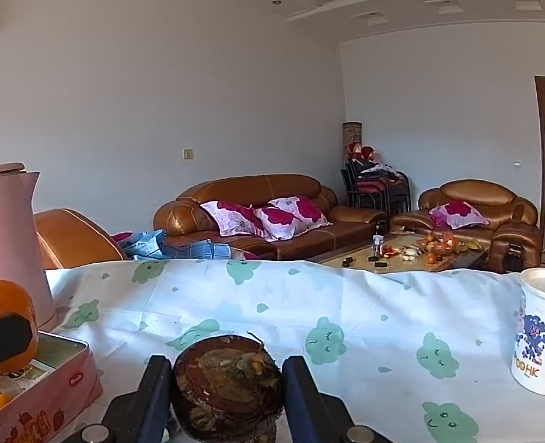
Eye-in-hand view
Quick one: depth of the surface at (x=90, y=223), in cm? 140.9 centimeters
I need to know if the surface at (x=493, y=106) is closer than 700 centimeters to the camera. yes
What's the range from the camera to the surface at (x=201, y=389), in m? 0.099 meters
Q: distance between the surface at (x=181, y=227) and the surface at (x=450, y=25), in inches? 155.6 inches
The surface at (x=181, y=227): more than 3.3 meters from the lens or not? no
